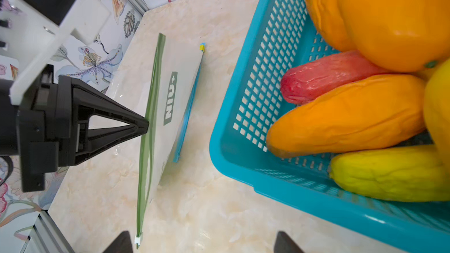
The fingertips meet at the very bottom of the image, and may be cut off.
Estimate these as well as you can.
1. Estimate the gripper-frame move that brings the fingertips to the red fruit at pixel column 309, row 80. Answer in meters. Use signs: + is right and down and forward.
[+0.122, -0.039, +0.173]
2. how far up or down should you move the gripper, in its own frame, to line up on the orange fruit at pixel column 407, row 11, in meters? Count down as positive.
-0.101
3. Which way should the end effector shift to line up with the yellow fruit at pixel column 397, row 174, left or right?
right
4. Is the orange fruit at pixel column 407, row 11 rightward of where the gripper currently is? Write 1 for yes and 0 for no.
1
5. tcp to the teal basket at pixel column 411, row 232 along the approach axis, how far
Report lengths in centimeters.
1.6
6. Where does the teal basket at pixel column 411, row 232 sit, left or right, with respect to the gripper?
right
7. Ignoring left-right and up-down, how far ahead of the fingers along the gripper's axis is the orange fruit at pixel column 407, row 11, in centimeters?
11.3
